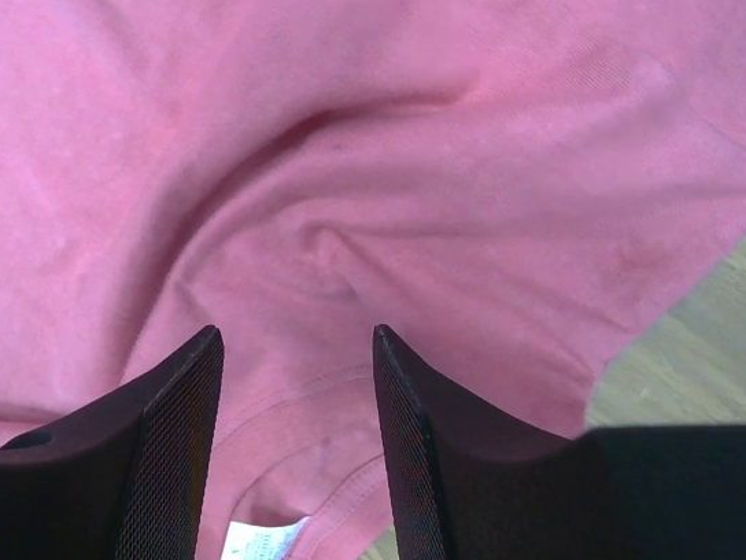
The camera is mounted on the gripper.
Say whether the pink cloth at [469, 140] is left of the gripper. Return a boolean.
False
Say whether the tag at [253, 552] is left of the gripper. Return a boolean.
True
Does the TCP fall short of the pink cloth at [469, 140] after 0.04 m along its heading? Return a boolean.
True
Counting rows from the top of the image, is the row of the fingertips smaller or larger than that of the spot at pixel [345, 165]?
Larger
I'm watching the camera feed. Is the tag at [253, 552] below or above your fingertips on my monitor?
Below
